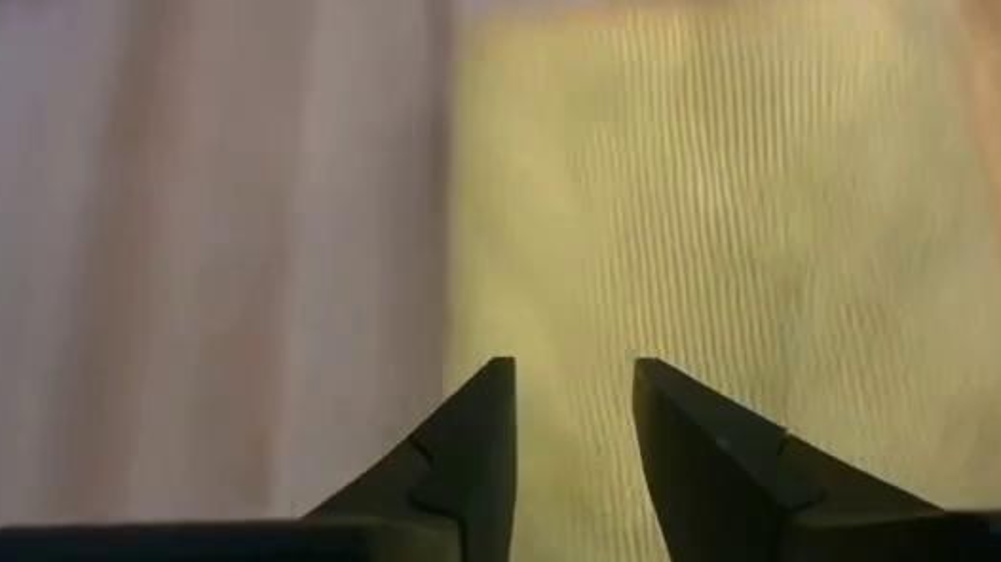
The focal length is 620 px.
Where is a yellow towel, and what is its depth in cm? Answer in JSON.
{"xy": [726, 217], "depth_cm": 14.7}
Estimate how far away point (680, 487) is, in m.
0.085
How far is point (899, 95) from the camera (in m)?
0.145
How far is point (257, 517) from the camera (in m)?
0.159
